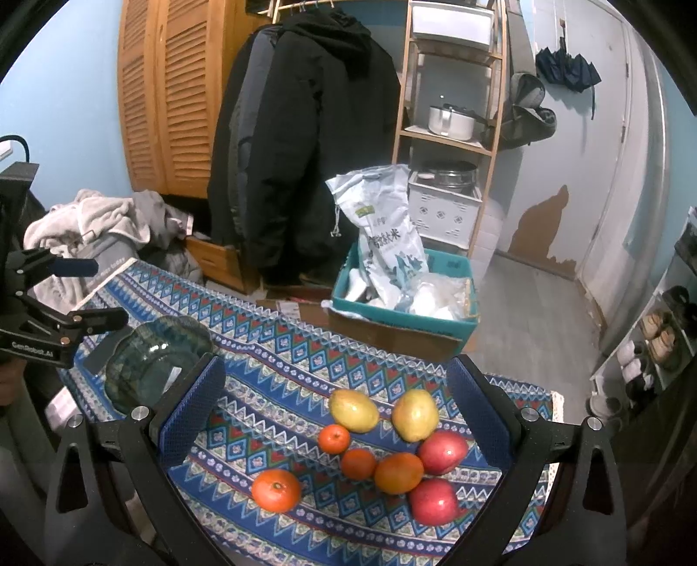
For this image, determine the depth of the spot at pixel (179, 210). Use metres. Approximately 1.054 m
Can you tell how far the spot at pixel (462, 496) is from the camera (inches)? Approximately 10.4 in
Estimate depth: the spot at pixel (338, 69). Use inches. Approximately 21.5 in
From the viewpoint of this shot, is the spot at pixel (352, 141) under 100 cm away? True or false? True
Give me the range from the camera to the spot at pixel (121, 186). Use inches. Approximately 38.7 in
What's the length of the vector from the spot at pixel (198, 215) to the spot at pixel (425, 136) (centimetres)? Approximately 100.9 cm
